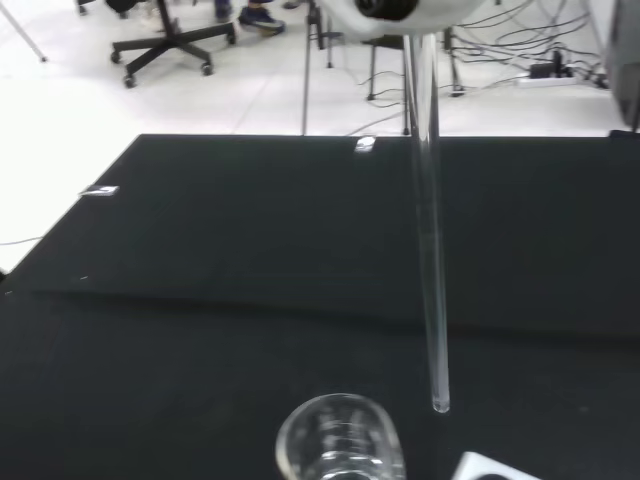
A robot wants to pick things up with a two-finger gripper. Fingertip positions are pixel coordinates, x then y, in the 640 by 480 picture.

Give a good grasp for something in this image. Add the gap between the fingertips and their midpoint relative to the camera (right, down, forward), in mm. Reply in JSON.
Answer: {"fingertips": [[408, 263], [456, 273]], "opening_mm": 32, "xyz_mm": [72, 18, 402]}

